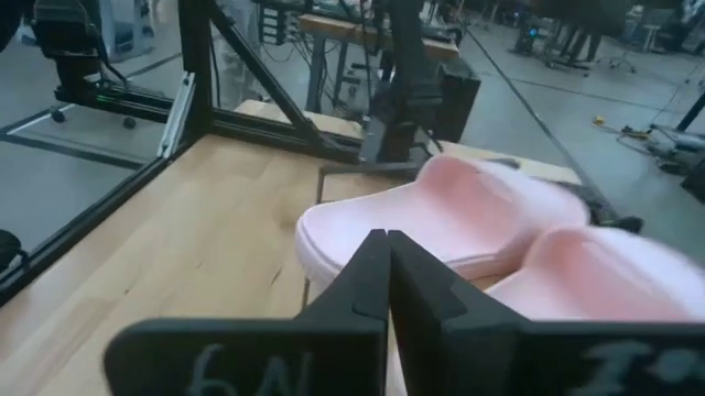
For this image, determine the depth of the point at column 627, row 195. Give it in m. About 2.465m.
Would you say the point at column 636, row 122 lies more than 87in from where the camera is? Yes.
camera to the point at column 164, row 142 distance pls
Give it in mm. About 569mm.
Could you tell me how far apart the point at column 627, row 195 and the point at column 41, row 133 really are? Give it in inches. About 144.6in.
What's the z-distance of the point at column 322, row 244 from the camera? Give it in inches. About 8.0in.
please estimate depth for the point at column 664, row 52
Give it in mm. About 4595mm.
